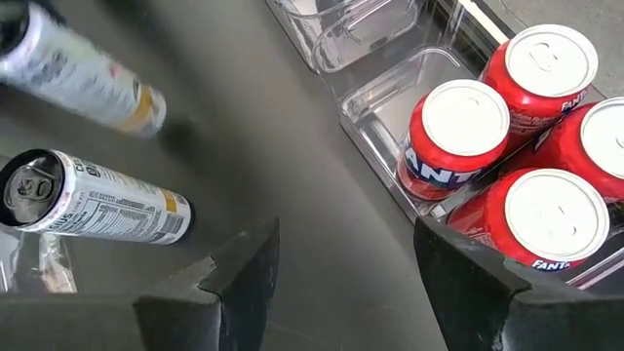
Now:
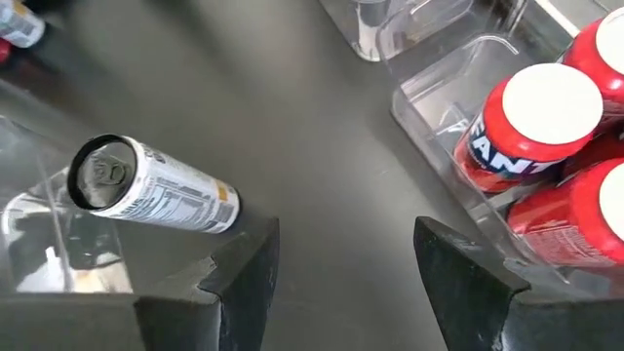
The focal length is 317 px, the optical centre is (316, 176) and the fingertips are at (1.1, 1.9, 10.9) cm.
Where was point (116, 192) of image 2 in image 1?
[44, 208]
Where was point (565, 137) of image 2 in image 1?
[478, 150]
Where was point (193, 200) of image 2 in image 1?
[134, 212]
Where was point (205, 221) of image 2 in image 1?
[150, 233]
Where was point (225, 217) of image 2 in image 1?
[175, 228]
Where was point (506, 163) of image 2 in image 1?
[432, 173]
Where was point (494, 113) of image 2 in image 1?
[417, 127]
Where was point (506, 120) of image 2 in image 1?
[426, 133]
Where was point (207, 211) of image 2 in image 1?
[152, 222]
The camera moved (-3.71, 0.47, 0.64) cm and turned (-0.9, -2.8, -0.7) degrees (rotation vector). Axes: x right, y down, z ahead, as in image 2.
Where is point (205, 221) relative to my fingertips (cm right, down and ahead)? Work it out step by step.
Match in image 1: (150, 233)
Lens distortion: small
With the camera's turn undone = (150, 233) rotated by (0.9, 2.8, 0.7) degrees = (169, 225)
Disparity in x = 169 - 205 = -36 px
Pixels from centre = 169 - 316 = -147 px
Depth = (focal length × move right - pixels from centre × move ahead) / disparity = (317 × (-3.71) - (-147) × 0.64) / (-36) = (-1176.07 - (-94.08)) / (-36) = -1081.99 / (-36) = 30.1 cm
Right of the camera = (x - centre x) × depth / focal length = (205 - 316) × 30.1 / 317 = -10.5 cm
Down from the camera = (y - centre y) × depth / focal length = (221 - 176) × 30.1 / 317 = 4.3 cm
From the fingertips = (right, down, depth) - fingertips = (-10.5, 4.3, 30.1) - (1.1, 1.9, 10.9) = (-11.6, 2.4, 19.2) cm
Between the fingers? no
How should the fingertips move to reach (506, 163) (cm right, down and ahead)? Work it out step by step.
Match in image 1: (432, 173)
Lens distortion: small
With the camera's turn undone = (432, 173) rotated by (0.9, 2.8, 0.7) degrees = (450, 169)
Disparity in x = 450 - 506 = -56 px
Pixels from centre = 450 - 316 = 134 px
Depth = (focal length × move right - pixels from centre × move ahead) / disparity = (317 × (-3.71) - 134 × 0.64) / (-56) = (-1176.07 - 85.76) / (-56) = -1261.83 / (-56) = 22.5 cm
Right of the camera ≈ 13.7 cm
Down from the camera ≈ -1.0 cm
From the fingertips = (right, down, depth) - fingertips = (13.7, -1.0, 22.5) - (1.1, 1.9, 10.9) = (12.6, -2.9, 11.6) cm
Between the fingers? no
